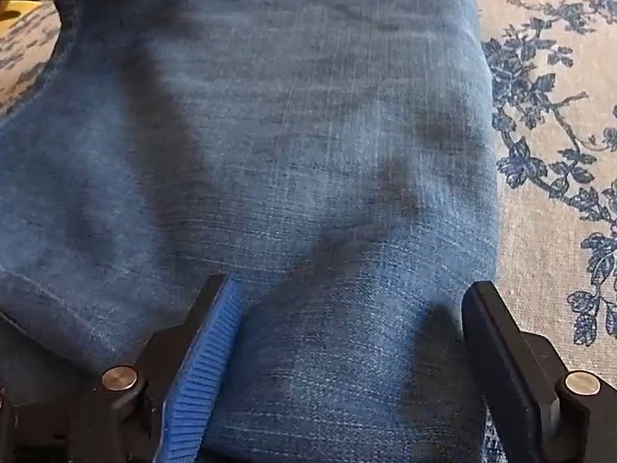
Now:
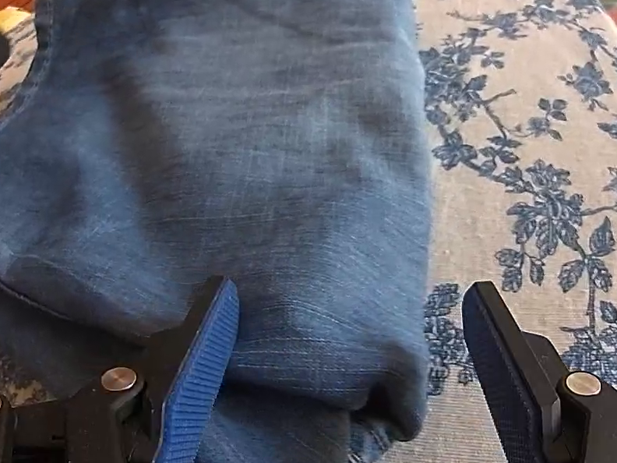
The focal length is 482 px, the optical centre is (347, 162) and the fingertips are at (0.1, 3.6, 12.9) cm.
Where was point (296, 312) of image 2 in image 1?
[329, 393]
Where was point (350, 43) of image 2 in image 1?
[406, 32]
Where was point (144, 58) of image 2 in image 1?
[167, 40]
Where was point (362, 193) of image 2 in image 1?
[417, 229]
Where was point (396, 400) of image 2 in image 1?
out of view
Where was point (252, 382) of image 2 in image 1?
out of view
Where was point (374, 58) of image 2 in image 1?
[436, 54]
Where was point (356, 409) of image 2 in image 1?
out of view
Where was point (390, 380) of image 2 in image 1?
out of view
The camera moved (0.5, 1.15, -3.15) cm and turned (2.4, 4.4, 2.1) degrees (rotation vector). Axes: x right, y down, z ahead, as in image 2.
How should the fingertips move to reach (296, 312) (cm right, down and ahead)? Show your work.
In image 1: (329, 393)
Lens distortion: too large to triangulate
Estimated depth: about 12.2 cm
Right of the camera = (x - centre x) * depth / focal length = (296 - 347) * 12.2 / 482 = -1.3 cm
Down from the camera = (y - centre y) * depth / focal length = (312 - 162) * 12.2 / 482 = 3.8 cm
Offset = (right, down, depth) - fingertips = (-1.3, 3.8, 12.2) - (0.1, 3.6, 12.9) = (-1.4, 0.2, -0.7) cm
Between the fingers? yes
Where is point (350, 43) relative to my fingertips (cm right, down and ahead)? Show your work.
In image 1: (406, 32)
Lens distortion: too large to triangulate
Estimated depth: about 22.8 cm
Right of the camera: about 0.1 cm
Down from the camera: about -5.8 cm
Offset = (right, down, depth) - fingertips = (0.1, -5.8, 22.8) - (0.1, 3.6, 12.9) = (0.0, -9.4, 9.9) cm
Between the fingers? no
